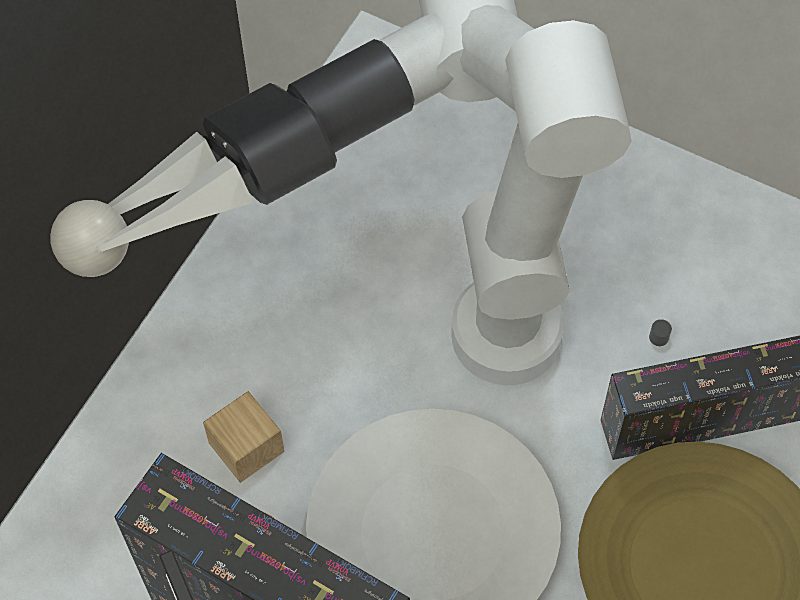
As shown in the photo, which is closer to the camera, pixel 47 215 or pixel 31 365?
pixel 47 215

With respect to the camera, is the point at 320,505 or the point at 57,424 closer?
the point at 320,505

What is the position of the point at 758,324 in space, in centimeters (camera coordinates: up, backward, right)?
(-2.2, -144.0, 31.7)

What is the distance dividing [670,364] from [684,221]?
0.216m

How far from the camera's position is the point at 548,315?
140.7cm

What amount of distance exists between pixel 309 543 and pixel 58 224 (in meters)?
0.314

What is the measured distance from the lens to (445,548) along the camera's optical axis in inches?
52.72

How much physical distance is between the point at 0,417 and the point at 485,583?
58.9 centimetres

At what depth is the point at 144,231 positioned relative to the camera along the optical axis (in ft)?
3.845

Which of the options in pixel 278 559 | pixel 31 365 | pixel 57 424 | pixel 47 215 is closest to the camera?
pixel 278 559

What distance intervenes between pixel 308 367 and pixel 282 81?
1098mm

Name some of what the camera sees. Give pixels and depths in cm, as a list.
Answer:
- ball (86,236): 117.3 cm
- cap (660,332): 141.7 cm

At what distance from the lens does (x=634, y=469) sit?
1356mm

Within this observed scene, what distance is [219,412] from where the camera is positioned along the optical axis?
1353 mm

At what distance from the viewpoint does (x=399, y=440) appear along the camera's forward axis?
1.376 meters

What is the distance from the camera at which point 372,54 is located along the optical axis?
1221 mm

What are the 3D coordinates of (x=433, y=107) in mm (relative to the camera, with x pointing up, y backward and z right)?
(183, -1555, 32)

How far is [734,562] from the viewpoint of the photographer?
1.331 m
